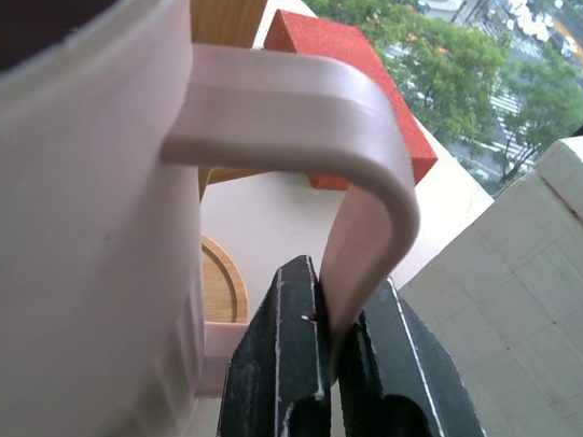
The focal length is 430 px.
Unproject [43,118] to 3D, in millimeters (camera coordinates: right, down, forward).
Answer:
(-26, -10, 43)

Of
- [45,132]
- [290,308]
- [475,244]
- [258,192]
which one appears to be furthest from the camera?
[258,192]

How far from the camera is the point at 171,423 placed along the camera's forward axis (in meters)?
0.104

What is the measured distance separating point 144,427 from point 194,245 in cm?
5.2

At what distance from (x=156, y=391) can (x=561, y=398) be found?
0.196 m

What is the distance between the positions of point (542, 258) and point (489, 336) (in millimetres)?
56

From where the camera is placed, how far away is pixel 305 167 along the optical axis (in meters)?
0.056

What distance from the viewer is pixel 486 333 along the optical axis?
0.226 meters

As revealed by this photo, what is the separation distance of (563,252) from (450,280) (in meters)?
0.065

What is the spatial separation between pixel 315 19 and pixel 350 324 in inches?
17.42

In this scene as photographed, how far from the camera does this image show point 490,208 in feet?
0.677

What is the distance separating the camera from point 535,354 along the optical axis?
0.672 feet

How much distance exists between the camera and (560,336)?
7.56 inches

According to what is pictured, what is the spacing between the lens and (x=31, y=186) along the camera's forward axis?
44 millimetres

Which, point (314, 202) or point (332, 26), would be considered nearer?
point (314, 202)

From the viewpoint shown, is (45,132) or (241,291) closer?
(45,132)

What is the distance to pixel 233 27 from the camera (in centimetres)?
11.8

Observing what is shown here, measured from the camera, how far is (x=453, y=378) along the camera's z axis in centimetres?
6.3

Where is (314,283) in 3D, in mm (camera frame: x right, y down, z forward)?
(4, 12, 78)

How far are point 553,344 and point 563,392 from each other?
0.023 m

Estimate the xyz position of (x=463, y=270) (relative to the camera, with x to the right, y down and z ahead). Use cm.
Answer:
(9.3, 2.8, 22.9)

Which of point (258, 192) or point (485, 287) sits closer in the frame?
point (485, 287)

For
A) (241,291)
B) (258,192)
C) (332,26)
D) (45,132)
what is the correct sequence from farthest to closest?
1. (332,26)
2. (258,192)
3. (241,291)
4. (45,132)
